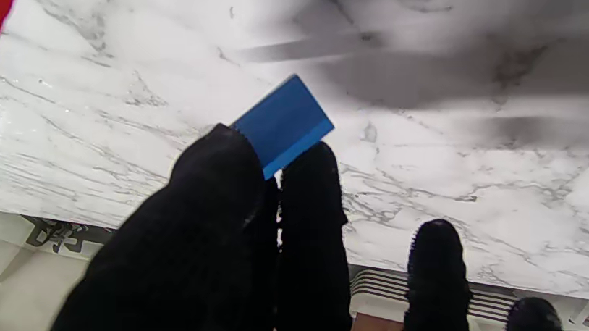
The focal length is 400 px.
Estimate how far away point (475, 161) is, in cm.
16.7
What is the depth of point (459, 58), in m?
0.110
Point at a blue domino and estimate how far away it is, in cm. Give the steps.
Location: (286, 123)
Opposite edges: (261, 100), (301, 153)
Size in pixels = sqrt((301 - 261)^2 + (153 - 100)^2) = 66 px
Real size: about 2.1 cm
Depth = focal length * real size / size in pixels = 400 * 2.1 / 66 = 12.7 cm
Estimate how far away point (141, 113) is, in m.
0.193
